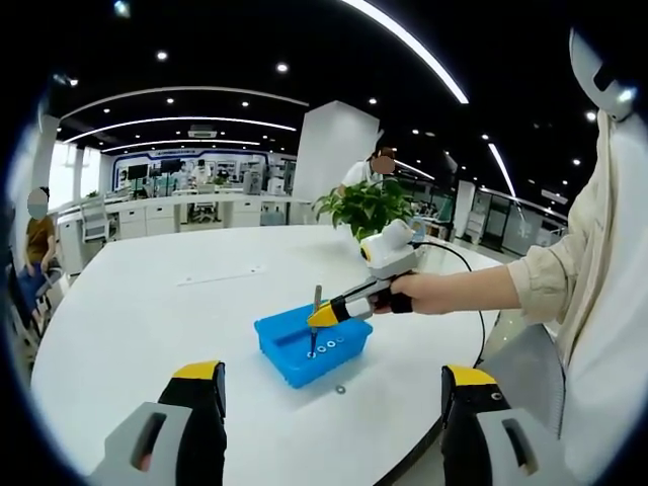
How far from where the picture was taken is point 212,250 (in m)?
0.704

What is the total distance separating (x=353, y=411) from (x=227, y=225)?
297.4cm

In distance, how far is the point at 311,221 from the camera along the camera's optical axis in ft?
10.344

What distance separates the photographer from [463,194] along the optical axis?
466.2 centimetres

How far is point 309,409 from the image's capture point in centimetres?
23.5

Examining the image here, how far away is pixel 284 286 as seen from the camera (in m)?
0.550

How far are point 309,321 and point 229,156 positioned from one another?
19.827 ft

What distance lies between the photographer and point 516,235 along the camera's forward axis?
3.804m

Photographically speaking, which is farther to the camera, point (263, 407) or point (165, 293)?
point (165, 293)

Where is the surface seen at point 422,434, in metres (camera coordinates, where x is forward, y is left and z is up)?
(0.200, -0.117, -0.233)

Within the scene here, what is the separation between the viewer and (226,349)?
0.998 feet

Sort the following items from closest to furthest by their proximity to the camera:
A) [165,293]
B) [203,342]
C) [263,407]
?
[263,407]
[203,342]
[165,293]

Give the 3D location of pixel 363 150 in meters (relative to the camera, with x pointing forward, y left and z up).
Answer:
(3.032, -0.443, 1.769)

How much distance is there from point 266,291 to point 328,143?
2.848 meters

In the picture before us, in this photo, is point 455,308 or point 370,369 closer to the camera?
point 455,308

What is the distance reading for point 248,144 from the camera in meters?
4.815

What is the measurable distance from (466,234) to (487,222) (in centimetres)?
69.6

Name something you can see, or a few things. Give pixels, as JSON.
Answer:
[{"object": "container", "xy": [278, 341]}]
